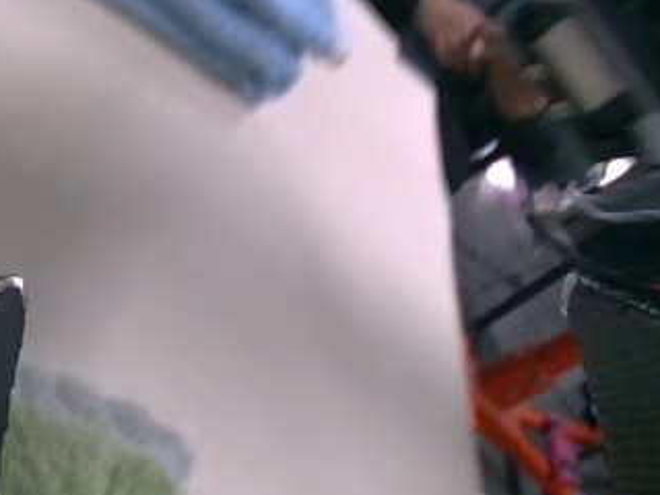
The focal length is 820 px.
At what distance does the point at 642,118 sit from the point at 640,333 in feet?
0.262

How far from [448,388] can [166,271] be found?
154 millimetres

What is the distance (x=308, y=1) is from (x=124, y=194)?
6.54 inches

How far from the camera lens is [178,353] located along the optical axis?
8.68 inches

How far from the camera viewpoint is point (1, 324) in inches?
3.64

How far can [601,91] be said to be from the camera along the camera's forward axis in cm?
16.0

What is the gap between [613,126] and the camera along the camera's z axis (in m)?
0.161

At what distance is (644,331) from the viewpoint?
0.088m

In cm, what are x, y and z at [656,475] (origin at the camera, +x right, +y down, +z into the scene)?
(3.1, 2.2, 8.4)

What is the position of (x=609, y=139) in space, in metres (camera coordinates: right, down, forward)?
(0.052, -0.021, 0.163)

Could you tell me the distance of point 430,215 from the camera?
0.483m

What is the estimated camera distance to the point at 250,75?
1.171 ft

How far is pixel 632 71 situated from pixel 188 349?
0.132 m

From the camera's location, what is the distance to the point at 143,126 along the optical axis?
29.5cm

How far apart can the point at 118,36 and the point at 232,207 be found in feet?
0.294

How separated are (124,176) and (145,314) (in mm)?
61

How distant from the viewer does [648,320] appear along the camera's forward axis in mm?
87

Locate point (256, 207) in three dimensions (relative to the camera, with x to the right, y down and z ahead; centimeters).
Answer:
(-3.0, -1.6, 32.3)
